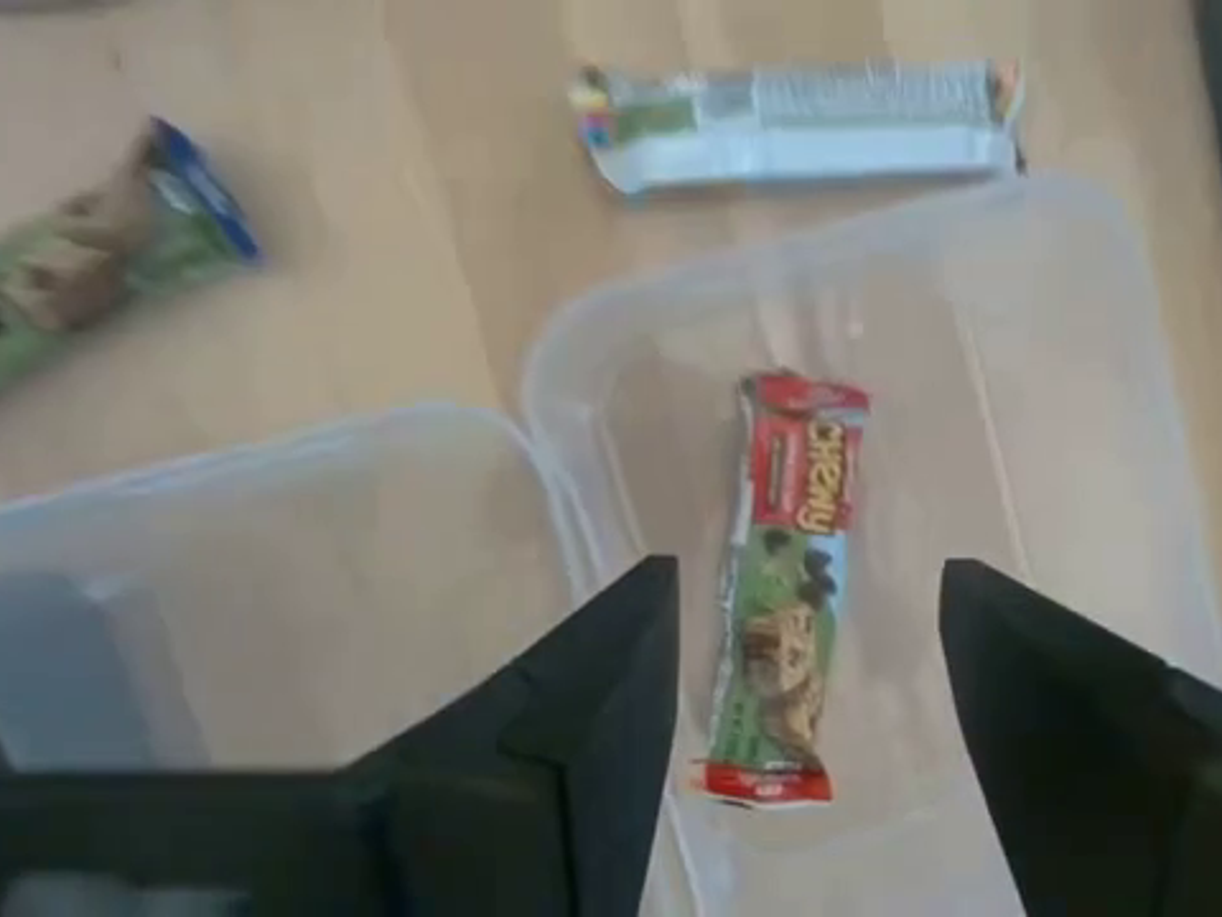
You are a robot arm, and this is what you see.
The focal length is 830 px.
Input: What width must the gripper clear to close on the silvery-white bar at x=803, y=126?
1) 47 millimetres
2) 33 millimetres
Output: 2
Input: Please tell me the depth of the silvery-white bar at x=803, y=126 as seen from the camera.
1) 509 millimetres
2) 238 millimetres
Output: 2
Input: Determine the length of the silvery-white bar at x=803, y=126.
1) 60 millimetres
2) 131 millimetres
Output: 2
